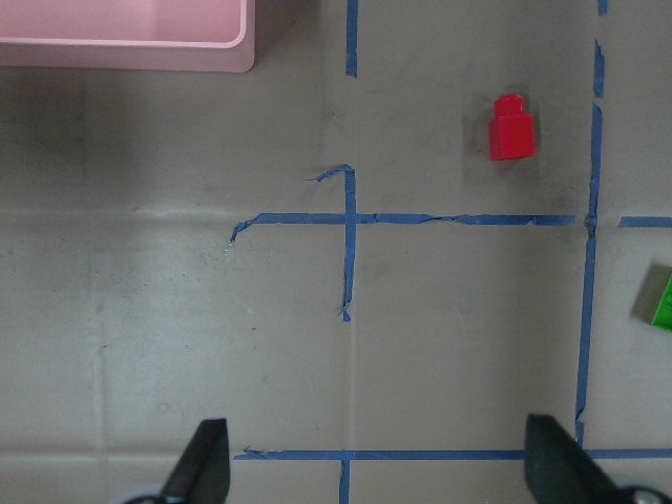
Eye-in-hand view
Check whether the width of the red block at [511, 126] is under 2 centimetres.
no
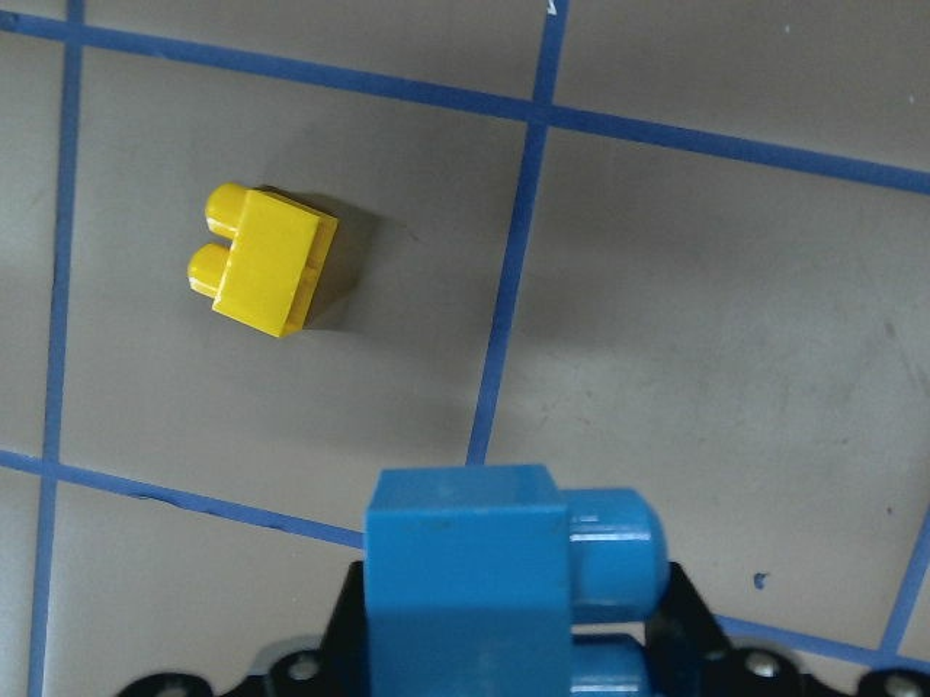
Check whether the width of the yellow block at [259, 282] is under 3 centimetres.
no
